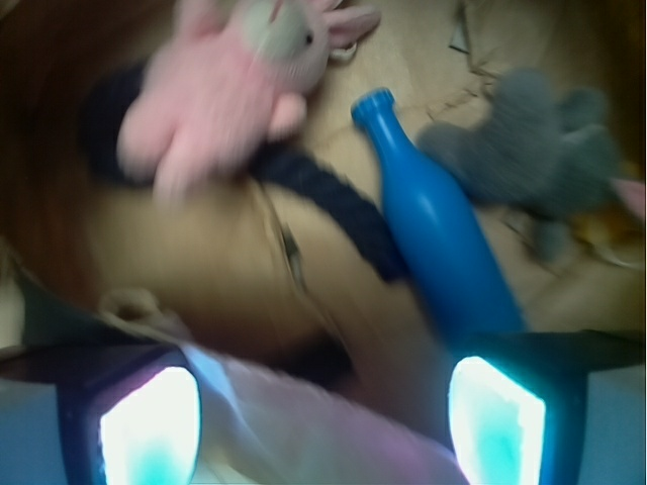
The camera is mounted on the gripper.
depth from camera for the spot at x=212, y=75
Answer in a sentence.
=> The camera is 4.4 inches from the spot at x=212, y=75.
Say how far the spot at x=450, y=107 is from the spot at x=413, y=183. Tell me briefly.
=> Best guess: 1.7 inches.
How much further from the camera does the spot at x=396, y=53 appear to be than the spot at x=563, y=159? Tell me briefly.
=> Around 1.1 inches deeper.
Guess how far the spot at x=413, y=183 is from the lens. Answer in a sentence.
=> It's about 5.0 inches away.
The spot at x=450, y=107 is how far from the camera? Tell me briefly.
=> 5.5 inches from the camera.
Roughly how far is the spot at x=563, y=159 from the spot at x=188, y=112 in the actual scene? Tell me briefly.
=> Estimated: 5.1 inches.
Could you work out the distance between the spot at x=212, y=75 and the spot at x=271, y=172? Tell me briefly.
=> Looks like 1.7 inches.
